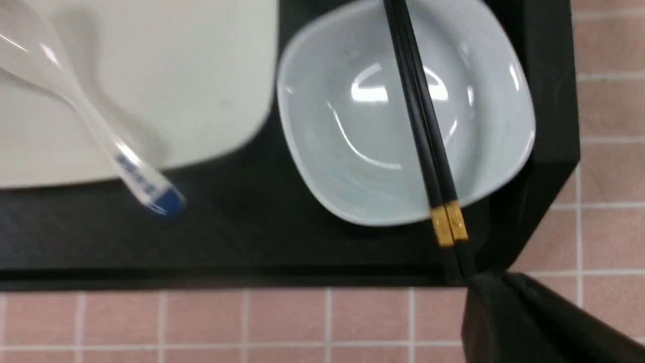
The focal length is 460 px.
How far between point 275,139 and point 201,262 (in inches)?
3.41

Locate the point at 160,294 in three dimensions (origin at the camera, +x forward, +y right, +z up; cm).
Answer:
(27.5, -10.2, -6.2)

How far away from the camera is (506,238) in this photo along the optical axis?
265 millimetres

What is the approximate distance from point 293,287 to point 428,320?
0.267 ft

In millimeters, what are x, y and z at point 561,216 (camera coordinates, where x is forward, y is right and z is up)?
(272, 136, -16)

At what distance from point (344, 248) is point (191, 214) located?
96 millimetres

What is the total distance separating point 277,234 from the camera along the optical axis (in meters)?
0.275

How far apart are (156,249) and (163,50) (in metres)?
0.128

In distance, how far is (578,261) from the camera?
0.879ft

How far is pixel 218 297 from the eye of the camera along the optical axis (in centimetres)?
27.4

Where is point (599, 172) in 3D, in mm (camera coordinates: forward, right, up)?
(274, 160, 10)

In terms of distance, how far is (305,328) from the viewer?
0.270 metres

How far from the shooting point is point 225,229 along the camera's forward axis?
0.910ft

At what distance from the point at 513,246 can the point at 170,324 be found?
0.675ft

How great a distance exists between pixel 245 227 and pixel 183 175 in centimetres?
5.1

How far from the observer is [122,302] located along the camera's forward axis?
27.6 cm

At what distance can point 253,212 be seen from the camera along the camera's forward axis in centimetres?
27.8

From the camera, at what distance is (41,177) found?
0.285 metres
